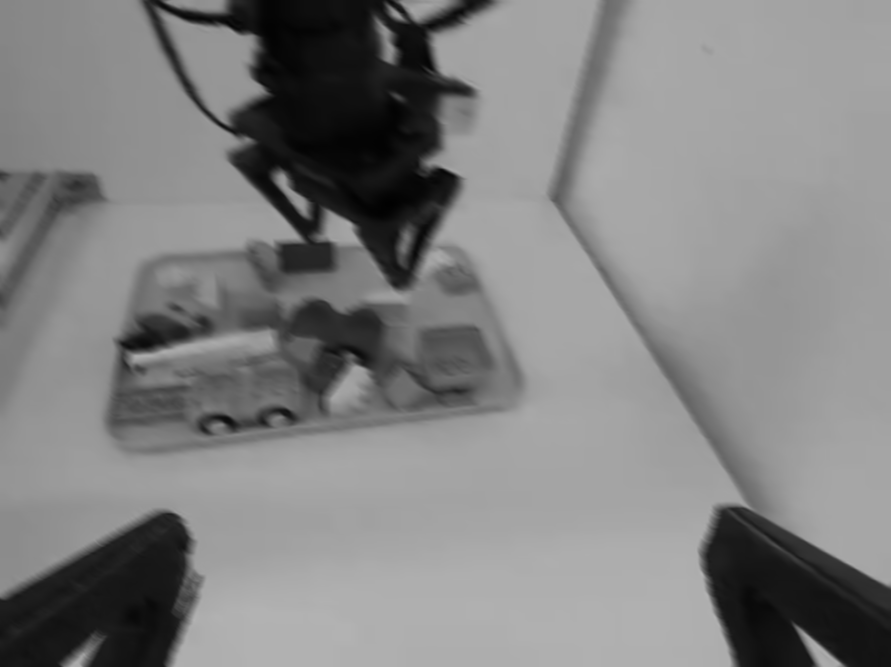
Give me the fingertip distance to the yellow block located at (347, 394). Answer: 40.2 centimeters.
